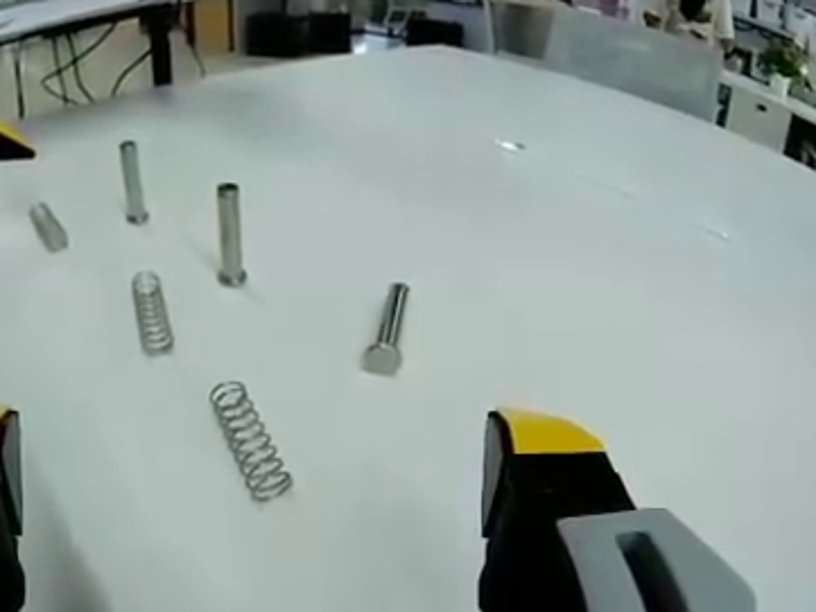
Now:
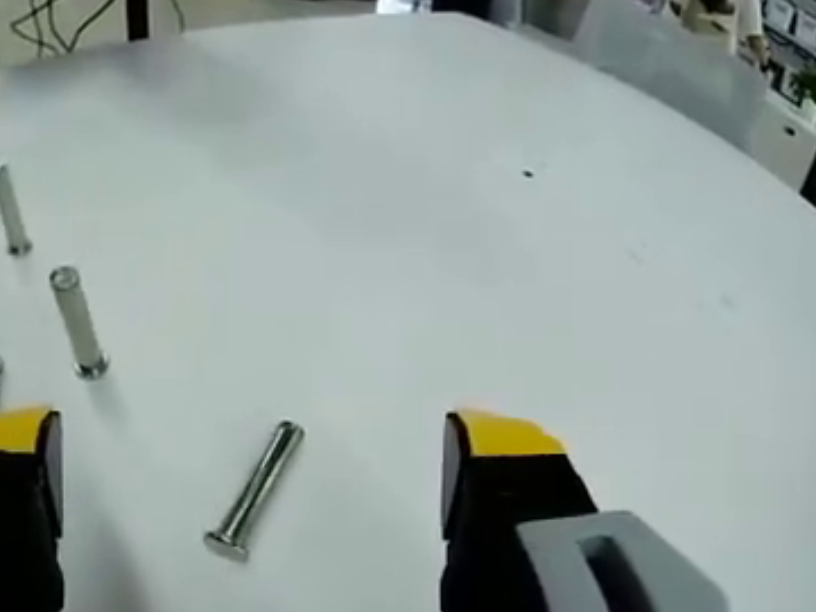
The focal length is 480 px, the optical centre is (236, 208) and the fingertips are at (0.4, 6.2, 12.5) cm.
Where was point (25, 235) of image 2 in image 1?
[143, 207]
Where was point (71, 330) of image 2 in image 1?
[223, 242]
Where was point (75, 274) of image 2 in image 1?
[234, 190]
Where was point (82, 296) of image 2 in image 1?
[236, 212]
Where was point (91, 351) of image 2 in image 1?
[235, 262]
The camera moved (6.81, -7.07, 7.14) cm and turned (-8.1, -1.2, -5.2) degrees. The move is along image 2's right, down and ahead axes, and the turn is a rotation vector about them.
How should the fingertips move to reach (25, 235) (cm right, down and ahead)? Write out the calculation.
Same point in image 1: (143, 207)
Lens distortion: too large to triangulate
Depth by eye ≈ 27.1 cm
Right of the camera ≈ -12.8 cm
Down from the camera ≈ 1.7 cm
From the fingertips = (right, down, depth) − fingertips = (-12.8, 1.7, 27.1) − (0.4, 6.2, 12.5) = (-13.2, -4.5, 14.6) cm
Would closing now pinch that exact spot? no
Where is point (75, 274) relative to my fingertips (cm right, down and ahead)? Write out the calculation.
Same point in image 1: (234, 190)
Lens distortion: small
Without the rotation = (234, 190) rotated by (8.1, 1.2, 5.2) degrees = (249, 122)
Disparity in x = 249 − 75 = 174 px
Pixels from centre = 249 − 236 = 13 px
Depth = (focal length × move right − pixels from centre × move ahead) ÷ disparity = (480 × 6.81 − 13 × 7.14) ÷ 174 = (3268.8 − 92.82) ÷ 174 = 3175.98 ÷ 174 = 18.3 cm
Right of the camera ≈ -6.4 cm
Down from the camera ≈ 2.7 cm
From the fingertips = (right, down, depth) − fingertips = (-6.4, 2.7, 18.3) − (0.4, 6.2, 12.5) = (-6.8, -3.5, 5.8) cm
Would closing now pinch that exact spot? no
